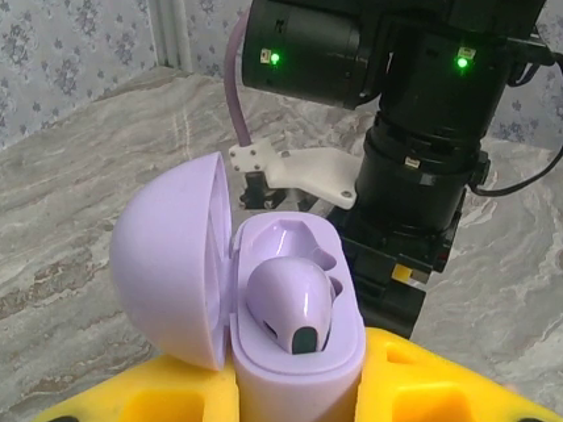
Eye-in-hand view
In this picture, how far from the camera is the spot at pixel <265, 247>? Around 0.095 m.
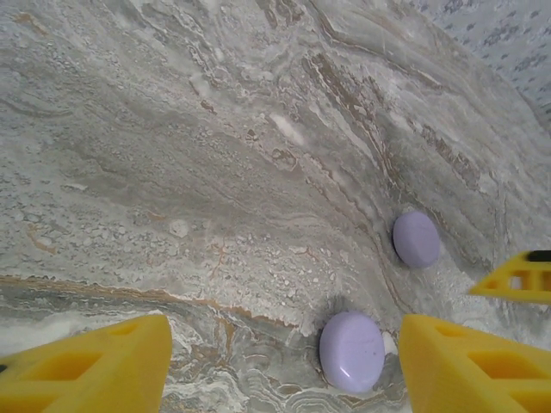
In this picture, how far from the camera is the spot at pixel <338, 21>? Around 0.329 m.
